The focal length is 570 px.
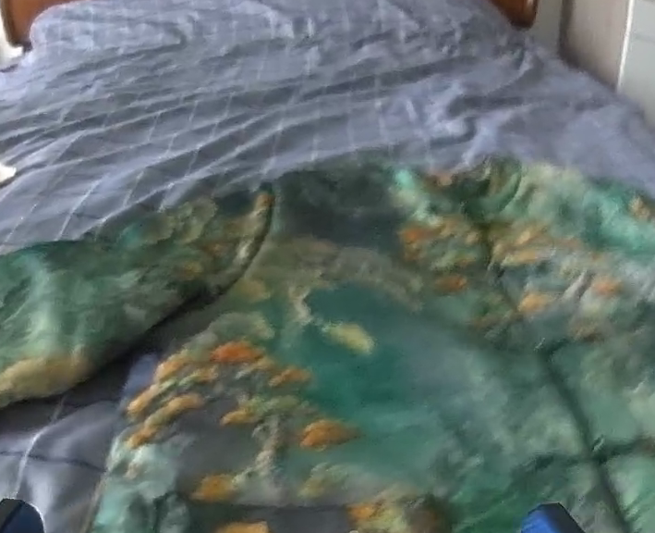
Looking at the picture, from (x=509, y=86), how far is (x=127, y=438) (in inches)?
38.41

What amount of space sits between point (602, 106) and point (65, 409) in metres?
1.026

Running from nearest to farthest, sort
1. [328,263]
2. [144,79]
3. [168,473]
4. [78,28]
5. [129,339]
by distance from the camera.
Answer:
[168,473]
[129,339]
[328,263]
[144,79]
[78,28]

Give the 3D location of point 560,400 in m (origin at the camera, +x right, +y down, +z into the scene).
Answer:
(0.136, 0.073, 0.304)

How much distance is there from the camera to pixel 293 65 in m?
1.076

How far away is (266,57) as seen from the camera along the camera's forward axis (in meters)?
1.147

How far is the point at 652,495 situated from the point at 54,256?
0.418 metres

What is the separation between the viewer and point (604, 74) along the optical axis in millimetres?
1620

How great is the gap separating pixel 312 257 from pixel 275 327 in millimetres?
85

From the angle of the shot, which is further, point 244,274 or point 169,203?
point 169,203

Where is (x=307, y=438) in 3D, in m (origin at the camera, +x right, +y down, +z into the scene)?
(-0.010, 0.087, 0.281)

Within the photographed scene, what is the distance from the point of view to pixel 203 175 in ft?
1.926

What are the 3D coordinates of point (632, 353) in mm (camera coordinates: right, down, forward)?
(206, 51, 340)

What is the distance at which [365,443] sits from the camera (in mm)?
278

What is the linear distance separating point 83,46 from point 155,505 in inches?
54.73

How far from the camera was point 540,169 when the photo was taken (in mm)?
568

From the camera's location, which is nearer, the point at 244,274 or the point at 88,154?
the point at 244,274

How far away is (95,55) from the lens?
121.7cm

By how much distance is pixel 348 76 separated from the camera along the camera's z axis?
1008 mm

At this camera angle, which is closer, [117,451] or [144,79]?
[117,451]

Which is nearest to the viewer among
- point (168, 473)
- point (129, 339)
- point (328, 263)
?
point (168, 473)

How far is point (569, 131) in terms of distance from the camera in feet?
2.624

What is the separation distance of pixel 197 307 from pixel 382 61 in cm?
91.6
